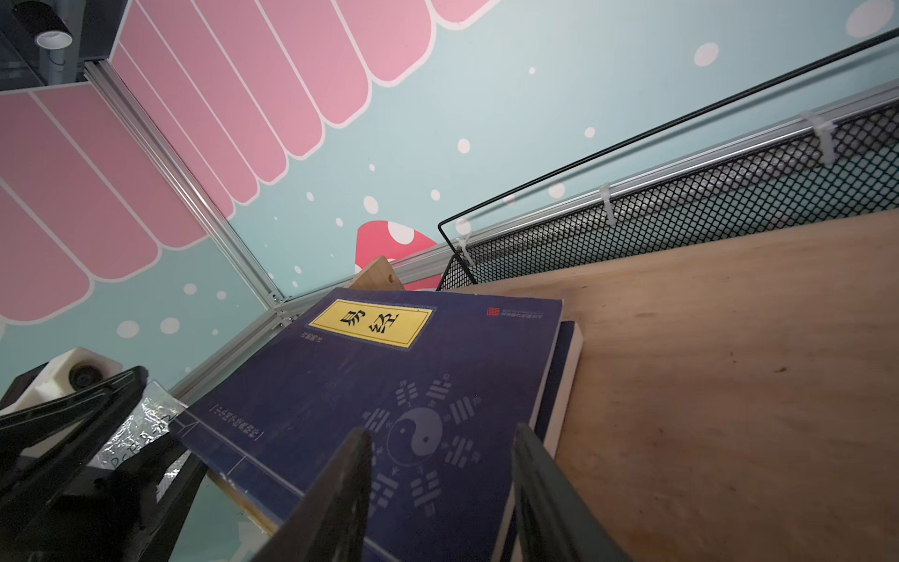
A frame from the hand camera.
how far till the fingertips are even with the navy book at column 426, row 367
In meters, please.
0.056

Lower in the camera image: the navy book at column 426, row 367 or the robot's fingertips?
The robot's fingertips

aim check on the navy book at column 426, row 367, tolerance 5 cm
Yes

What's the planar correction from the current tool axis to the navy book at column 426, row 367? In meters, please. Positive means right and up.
-0.006, -0.022

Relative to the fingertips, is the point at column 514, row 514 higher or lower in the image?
Lower

